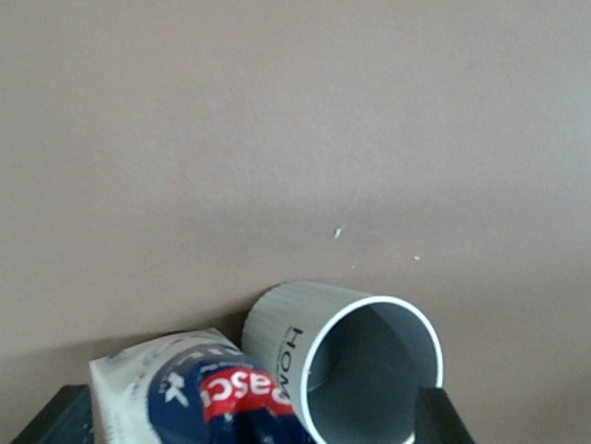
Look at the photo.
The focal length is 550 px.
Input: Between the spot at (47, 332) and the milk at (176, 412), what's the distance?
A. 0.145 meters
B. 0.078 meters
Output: A. 0.145 meters
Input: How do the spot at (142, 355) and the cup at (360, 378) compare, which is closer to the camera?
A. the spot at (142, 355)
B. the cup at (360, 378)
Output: A. the spot at (142, 355)
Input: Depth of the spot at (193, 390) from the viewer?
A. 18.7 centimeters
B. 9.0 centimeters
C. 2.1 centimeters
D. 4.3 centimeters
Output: A. 18.7 centimeters
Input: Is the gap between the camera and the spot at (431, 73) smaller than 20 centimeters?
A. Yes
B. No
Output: B. No
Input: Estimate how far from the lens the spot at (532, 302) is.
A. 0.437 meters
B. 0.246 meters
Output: A. 0.437 meters
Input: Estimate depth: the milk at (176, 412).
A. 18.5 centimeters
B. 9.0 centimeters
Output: A. 18.5 centimeters
